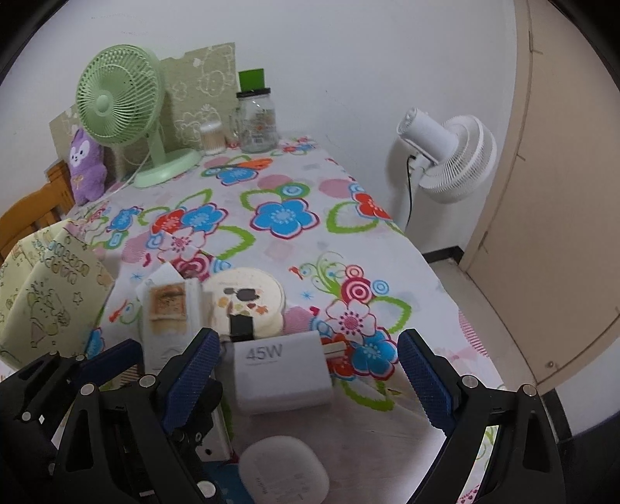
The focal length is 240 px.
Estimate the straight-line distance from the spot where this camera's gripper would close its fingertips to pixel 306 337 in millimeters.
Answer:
17

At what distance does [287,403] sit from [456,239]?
129.2 centimetres

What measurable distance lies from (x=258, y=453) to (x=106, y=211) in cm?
51.2

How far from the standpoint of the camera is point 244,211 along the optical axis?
295mm

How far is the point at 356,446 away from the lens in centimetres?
11.4

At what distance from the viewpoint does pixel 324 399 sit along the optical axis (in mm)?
123

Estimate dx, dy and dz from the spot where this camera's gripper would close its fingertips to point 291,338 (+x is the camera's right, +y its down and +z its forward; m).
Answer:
(-0.011, 0.009, 0.015)

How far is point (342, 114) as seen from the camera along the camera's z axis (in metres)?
0.570

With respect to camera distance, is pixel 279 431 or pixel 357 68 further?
pixel 357 68

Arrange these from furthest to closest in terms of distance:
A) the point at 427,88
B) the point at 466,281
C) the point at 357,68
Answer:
1. the point at 466,281
2. the point at 427,88
3. the point at 357,68

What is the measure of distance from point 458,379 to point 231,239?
246 millimetres

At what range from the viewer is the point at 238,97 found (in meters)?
0.382

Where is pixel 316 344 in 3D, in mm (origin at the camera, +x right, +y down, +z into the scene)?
(5, 48, 140)

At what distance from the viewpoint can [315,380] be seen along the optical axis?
126mm

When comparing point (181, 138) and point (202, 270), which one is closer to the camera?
point (202, 270)

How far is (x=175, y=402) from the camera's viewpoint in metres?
0.064

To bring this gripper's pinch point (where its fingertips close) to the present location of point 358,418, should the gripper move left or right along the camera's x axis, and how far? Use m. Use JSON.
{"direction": "right", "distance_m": 0.031}

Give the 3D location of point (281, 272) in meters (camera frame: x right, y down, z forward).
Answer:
(-0.024, 0.006, 0.219)

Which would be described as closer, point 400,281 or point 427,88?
point 400,281

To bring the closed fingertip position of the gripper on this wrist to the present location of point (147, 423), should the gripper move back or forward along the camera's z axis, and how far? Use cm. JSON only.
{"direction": "back", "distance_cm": 8.3}

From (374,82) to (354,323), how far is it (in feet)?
2.194

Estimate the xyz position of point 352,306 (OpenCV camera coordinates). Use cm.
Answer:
(3.6, 3.4, 19.0)

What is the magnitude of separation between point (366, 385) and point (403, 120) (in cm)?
64.6

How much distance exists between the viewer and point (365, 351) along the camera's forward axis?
0.533 ft

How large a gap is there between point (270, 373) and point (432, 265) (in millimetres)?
1294

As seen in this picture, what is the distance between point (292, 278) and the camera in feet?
0.698

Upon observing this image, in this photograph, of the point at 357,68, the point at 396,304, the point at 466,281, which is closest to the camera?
the point at 396,304
